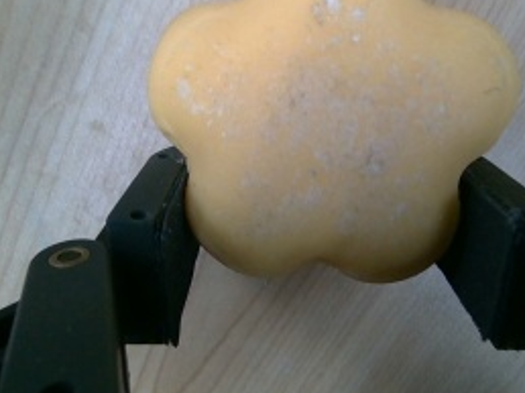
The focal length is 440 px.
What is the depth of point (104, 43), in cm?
10.2
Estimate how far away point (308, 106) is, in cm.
6.7
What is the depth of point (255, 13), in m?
0.069
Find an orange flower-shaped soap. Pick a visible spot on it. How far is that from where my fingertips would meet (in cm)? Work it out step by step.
Where the fingertips would meet: pixel (306, 200), depth: about 11.4 cm
Orange flower-shaped soap: pixel (336, 88), depth: about 6.7 cm
Forward = object depth - fingertip depth = 6.7 - 11.4 = -4.7 cm
Right of the fingertips: about 0.1 cm
Down from the fingertips: about -2.0 cm
Distance = sqrt(forward^2 + right^2 + down^2) = sqrt((-4.7)^2 + 0.1^2 + (-2.0)^2) = 5.1 cm
